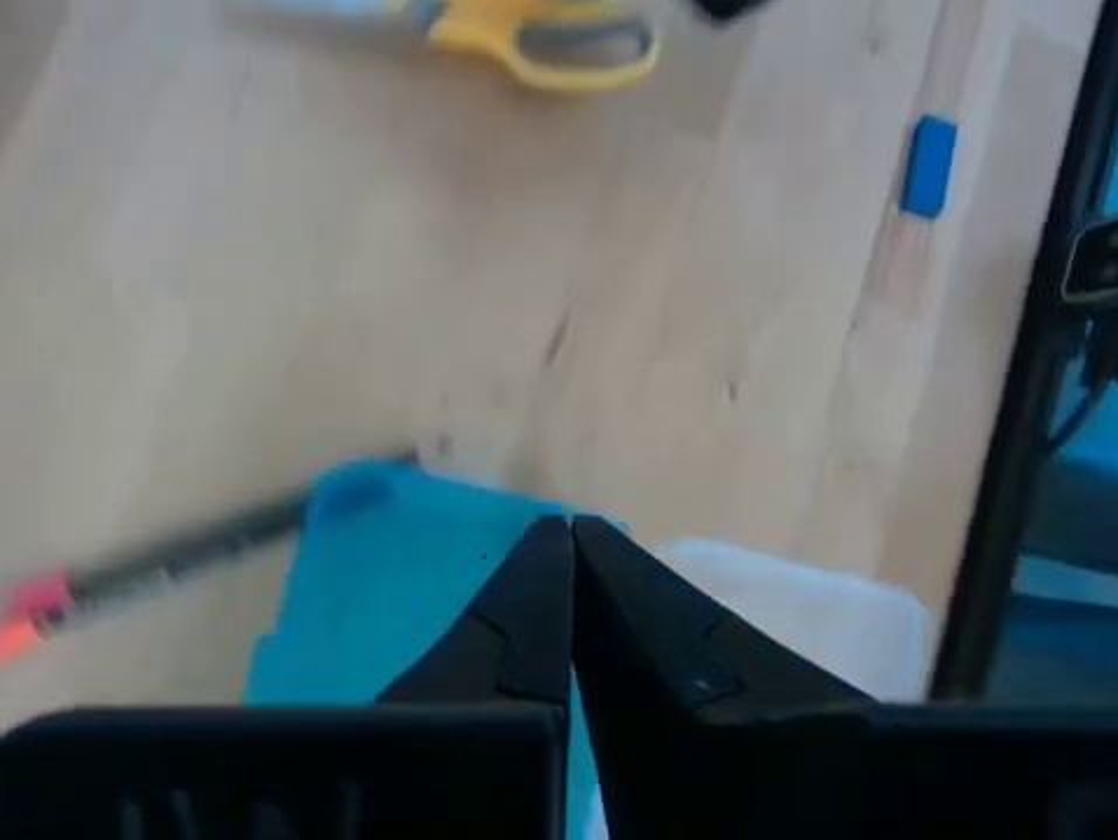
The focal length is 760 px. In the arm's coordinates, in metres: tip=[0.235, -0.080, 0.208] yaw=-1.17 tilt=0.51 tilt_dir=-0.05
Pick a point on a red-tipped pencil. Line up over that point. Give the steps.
Red-tipped pencil: at (160, 572)
Spot straight below the gripper: (397, 525)
Error right in the image ≈ -0.094 m
Error up in the image ≈ -0.018 m
Image right, in the arm's axes = (cos(yaw), sin(yaw)) = (cos(-1.17), sin(-1.17)) = (0.390, -0.921)
Image up, in the arm's axes = (-sin(yaw), cos(yaw)) = (0.921, 0.390)
Move = error right · image right + error up · image up = -0.094 · (0.390, -0.921) + (-0.018) · (0.921, 0.390) = (-0.053, 0.080) m
Target = tip + move = (0.235, -0.080) + (-0.053, 0.080) = (0.182, 0.000) m
Distance to move = √((-0.053)² + 0.080²) = 0.096 m
Lined up to begin with (within 0.02 m)? 0.096 ≥ 0.02, so no
